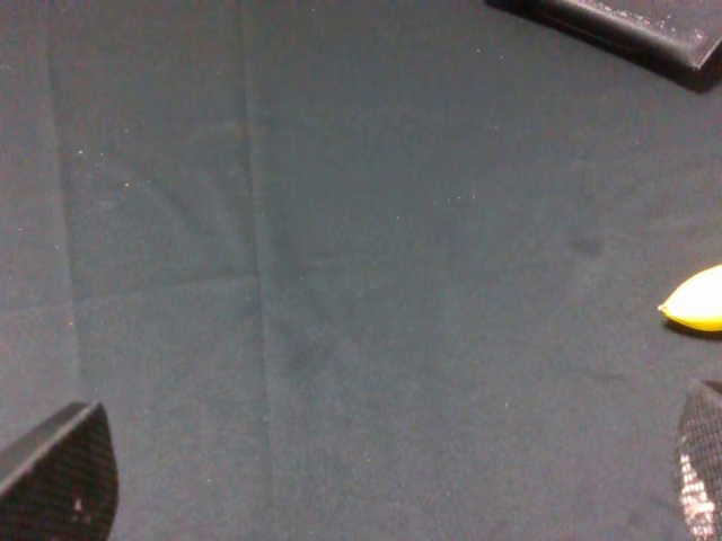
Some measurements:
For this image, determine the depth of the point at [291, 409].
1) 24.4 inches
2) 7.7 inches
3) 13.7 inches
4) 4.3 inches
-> 3)
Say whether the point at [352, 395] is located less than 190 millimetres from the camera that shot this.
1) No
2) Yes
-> 1)
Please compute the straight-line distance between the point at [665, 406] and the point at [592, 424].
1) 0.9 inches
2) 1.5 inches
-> 2)
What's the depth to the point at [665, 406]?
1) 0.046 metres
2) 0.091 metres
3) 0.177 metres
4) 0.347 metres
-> 4)
